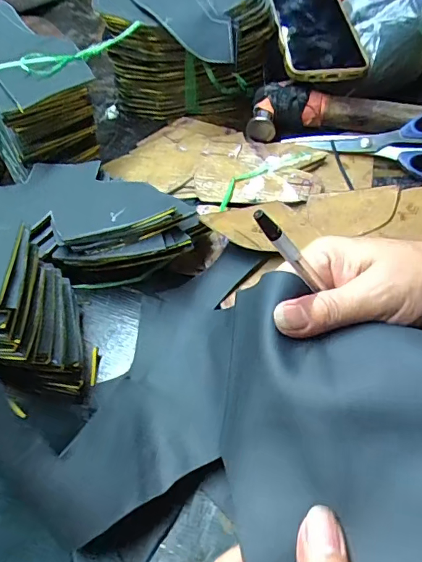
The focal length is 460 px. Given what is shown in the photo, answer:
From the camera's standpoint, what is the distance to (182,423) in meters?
0.293

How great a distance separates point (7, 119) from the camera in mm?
370

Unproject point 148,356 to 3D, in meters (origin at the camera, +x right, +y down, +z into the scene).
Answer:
(-0.046, 0.055, 0.337)

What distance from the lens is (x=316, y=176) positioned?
1.428ft

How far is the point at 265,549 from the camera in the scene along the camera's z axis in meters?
0.210

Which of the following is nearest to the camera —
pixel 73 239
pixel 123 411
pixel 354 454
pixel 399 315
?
pixel 354 454

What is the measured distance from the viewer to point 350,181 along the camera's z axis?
44.3 cm

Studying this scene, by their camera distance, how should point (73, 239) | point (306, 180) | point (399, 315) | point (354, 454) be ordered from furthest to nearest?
point (306, 180)
point (73, 239)
point (399, 315)
point (354, 454)

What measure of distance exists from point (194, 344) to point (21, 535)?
155 millimetres

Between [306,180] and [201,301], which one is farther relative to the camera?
[306,180]

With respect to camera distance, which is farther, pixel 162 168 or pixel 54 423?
pixel 162 168

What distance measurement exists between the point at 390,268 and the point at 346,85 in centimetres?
28.7

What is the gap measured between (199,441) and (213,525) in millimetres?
47

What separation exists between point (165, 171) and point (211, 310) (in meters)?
0.169

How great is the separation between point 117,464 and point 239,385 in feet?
0.278

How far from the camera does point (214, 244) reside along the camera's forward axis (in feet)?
1.284

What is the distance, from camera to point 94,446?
26.0cm

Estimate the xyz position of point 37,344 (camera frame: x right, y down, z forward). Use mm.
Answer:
(-99, 36, 262)

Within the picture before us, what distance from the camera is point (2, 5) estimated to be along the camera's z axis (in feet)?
1.369

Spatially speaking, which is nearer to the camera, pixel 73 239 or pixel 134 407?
pixel 134 407

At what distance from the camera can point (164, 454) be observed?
278 mm

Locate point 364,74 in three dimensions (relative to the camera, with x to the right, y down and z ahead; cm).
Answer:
(15.5, -20.8, 46.2)

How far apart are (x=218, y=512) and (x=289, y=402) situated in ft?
0.325
